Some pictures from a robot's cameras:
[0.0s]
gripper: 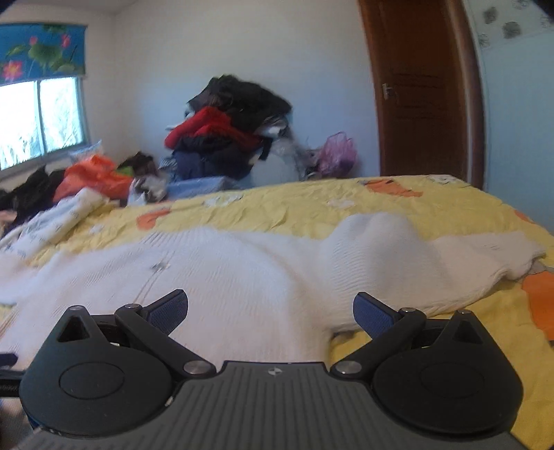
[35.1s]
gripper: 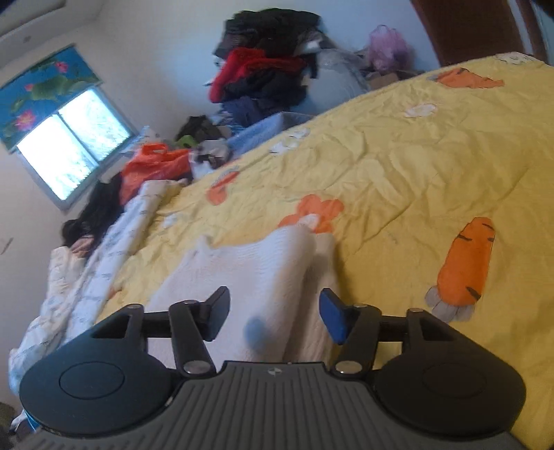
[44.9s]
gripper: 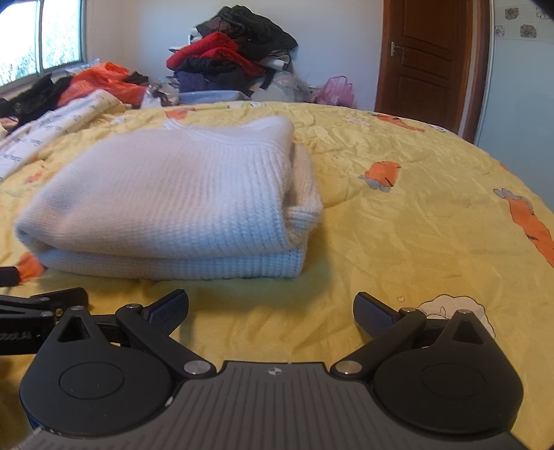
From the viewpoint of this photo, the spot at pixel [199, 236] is 136 mm away.
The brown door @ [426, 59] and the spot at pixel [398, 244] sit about 2431 mm from each other.
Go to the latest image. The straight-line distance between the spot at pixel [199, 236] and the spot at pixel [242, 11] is 2144 mm.
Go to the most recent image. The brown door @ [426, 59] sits 1608 mm from the camera.
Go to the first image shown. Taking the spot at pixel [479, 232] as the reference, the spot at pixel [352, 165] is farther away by 1658 mm.
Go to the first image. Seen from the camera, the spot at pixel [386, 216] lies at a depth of 306 mm.
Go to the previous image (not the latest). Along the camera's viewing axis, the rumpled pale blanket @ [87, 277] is 616 mm out.
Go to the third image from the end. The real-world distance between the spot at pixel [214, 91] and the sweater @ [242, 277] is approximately 1817 mm.
